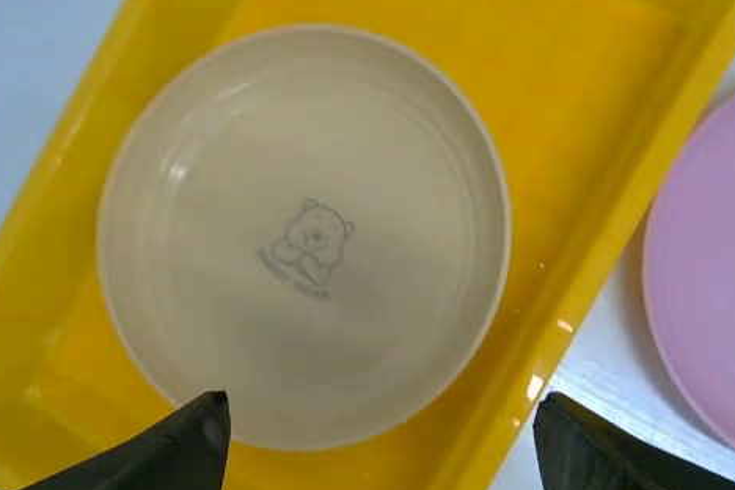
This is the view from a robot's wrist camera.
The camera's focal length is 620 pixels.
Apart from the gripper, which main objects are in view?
A cream plate, a yellow tray and part of a pink-purple dish

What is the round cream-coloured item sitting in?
A yellow tray

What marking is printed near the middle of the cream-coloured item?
It has a grey line drawing of a bear with lettering below it.

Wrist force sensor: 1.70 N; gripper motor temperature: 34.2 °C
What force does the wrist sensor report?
The wrist force sensor reports 1.70 N.

How far away from the fingertips is the cream plate seen at (303, 231)? Report lengths in inches. Reply in plain English.
Roughly 7.1 in.

